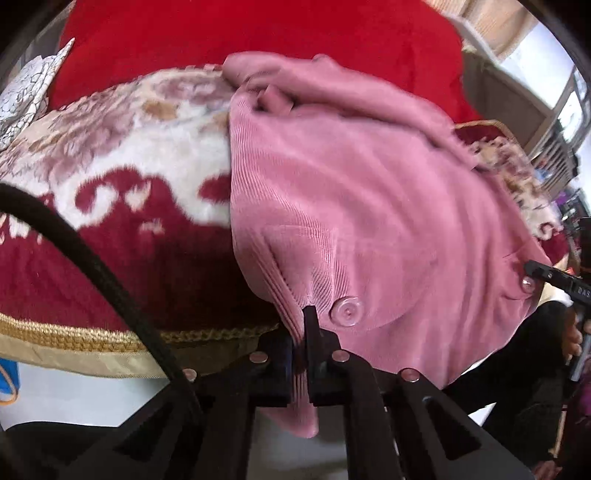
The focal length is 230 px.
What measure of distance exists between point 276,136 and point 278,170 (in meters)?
0.046

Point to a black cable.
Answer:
[92,273]

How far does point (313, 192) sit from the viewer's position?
130mm

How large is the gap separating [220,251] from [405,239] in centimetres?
11.5

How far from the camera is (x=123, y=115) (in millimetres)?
158

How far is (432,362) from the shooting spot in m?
0.129

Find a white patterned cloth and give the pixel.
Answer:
(25, 88)

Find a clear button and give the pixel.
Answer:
[347,310]

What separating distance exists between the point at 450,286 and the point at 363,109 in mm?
189

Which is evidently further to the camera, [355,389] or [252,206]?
[252,206]

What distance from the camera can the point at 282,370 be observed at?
2.77 inches

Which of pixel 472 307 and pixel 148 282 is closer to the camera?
pixel 148 282

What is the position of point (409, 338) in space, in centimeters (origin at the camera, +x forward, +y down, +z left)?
(12.7, 5.5, -7.4)

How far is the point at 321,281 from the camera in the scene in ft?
0.354

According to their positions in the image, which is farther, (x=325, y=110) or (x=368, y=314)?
(x=325, y=110)

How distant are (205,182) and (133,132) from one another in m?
0.118

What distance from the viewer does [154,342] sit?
0.048m

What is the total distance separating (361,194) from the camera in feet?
0.452

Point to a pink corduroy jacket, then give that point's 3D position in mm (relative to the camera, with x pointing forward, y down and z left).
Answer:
(354, 206), at (134, -29, -37)

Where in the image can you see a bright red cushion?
(259, 41)

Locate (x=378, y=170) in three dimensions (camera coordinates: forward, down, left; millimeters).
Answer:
(155, -63, -63)

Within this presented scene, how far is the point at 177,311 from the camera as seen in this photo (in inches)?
4.11
